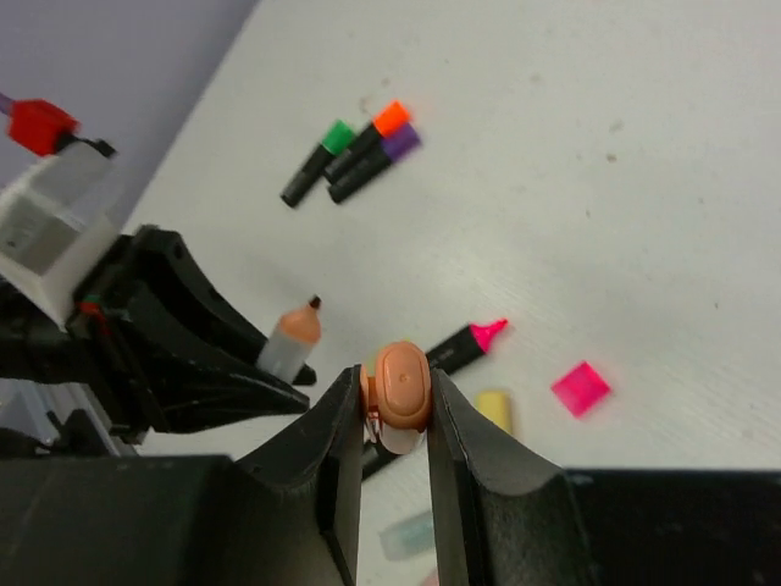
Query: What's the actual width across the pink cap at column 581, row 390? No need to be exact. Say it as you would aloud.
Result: Three centimetres.
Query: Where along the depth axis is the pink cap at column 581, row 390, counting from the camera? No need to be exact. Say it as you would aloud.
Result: Thirty-two centimetres.
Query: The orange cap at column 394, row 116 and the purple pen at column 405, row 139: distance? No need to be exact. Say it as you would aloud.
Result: Three centimetres.
